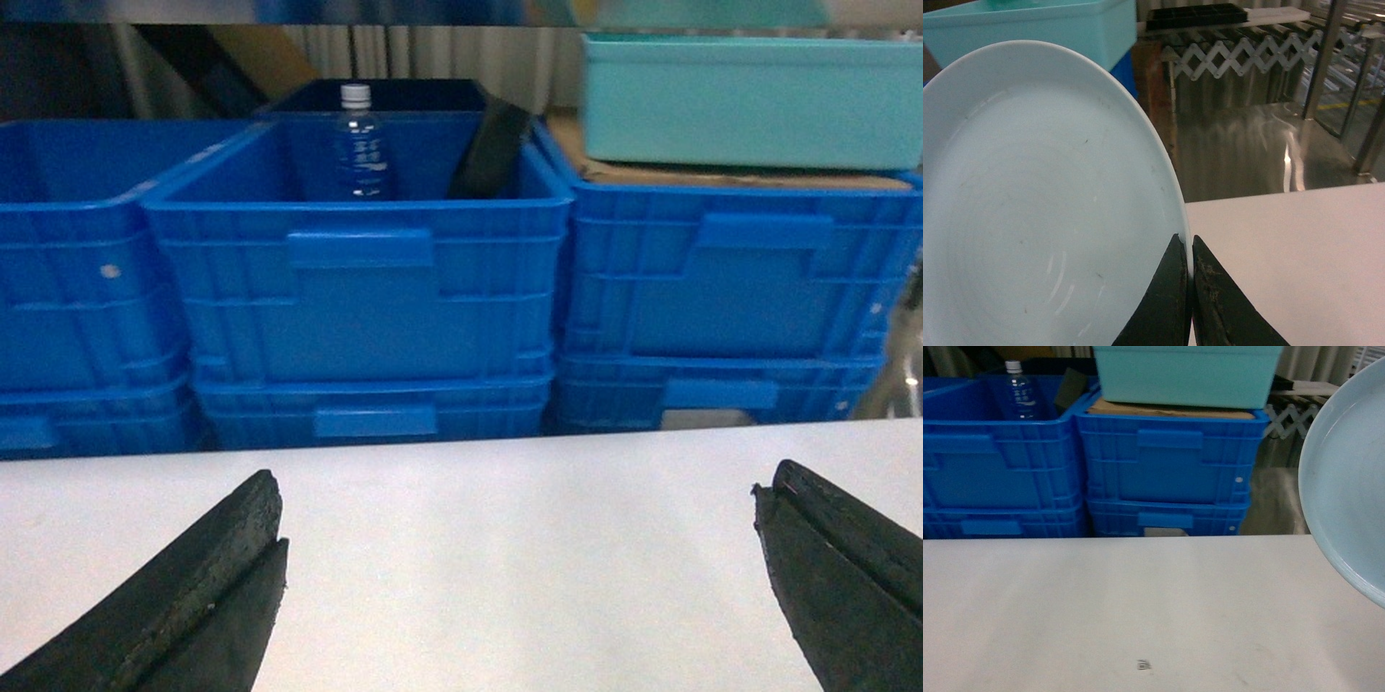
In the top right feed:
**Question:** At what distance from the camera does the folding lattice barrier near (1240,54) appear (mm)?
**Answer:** About 1084 millimetres from the camera.

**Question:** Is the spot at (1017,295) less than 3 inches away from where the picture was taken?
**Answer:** no

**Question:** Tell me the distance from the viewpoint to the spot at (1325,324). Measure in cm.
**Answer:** It's about 34.9 centimetres away.

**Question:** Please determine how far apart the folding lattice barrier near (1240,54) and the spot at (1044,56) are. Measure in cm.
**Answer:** About 111.3 centimetres.

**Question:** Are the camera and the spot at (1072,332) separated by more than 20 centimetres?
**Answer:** no

